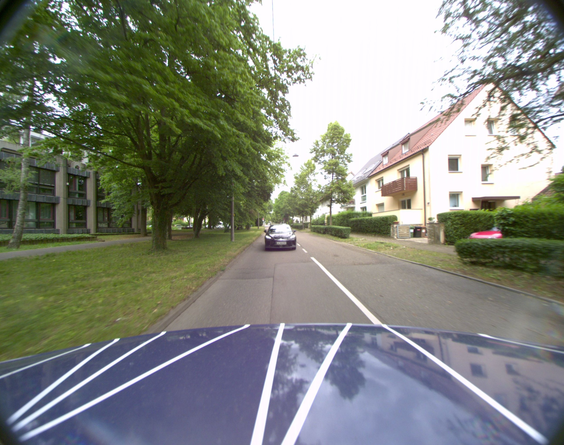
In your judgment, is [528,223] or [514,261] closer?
[514,261]

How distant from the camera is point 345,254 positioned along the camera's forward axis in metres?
10.0

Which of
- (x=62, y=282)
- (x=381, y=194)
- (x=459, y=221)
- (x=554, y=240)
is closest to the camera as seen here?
(x=62, y=282)

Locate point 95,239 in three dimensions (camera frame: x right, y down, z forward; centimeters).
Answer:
(-1659, 136, 1750)

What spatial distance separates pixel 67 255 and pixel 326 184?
19660 mm

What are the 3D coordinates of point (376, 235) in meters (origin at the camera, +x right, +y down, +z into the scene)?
(8.49, 0.95, 18.07)

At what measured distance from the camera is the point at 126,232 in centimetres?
2560

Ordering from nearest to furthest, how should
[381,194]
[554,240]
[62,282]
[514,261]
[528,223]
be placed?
1. [514,261]
2. [62,282]
3. [554,240]
4. [528,223]
5. [381,194]

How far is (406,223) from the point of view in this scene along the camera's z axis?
1593 cm

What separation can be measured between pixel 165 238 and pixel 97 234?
54.2 feet

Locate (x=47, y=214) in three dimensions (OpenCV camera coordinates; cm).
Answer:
(-2251, -99, 1893)

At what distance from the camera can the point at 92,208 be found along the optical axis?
2190 cm

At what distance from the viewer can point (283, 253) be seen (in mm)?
10694

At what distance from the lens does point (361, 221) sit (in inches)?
809

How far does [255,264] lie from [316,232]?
19.3 m

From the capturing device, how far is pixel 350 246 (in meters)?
12.8

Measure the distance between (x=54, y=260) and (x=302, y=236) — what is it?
1882 centimetres

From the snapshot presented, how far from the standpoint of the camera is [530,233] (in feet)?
23.8

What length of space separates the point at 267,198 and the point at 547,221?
20.1m

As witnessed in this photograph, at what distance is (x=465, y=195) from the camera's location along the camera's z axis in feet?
50.5

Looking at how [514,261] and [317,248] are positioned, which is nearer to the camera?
[514,261]

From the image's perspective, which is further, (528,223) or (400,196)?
(400,196)

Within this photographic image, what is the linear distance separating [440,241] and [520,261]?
7.22 m
